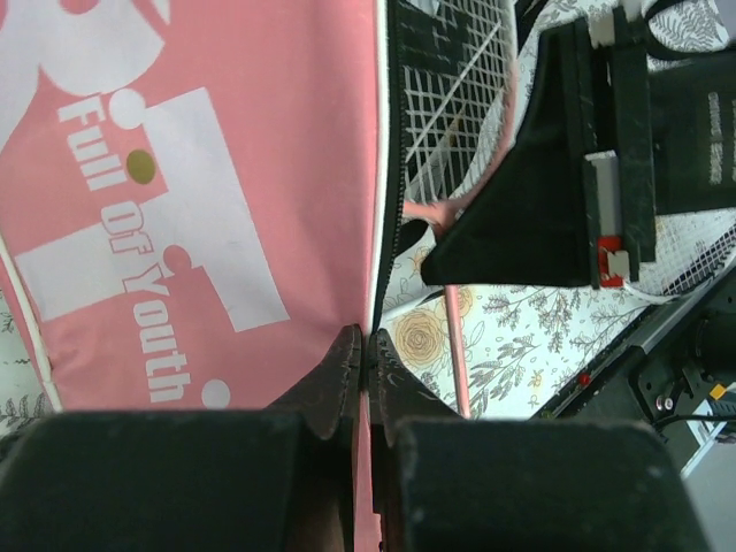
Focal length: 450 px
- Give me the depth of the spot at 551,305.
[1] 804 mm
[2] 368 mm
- [2]
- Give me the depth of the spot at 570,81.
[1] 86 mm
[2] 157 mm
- [2]
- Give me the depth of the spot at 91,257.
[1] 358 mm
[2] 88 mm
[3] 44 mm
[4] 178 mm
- [4]
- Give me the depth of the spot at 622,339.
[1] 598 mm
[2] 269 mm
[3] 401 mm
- [3]
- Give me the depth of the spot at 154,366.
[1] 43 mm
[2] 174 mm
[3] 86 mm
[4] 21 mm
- [2]
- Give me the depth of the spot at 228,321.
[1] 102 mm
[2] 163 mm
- [2]
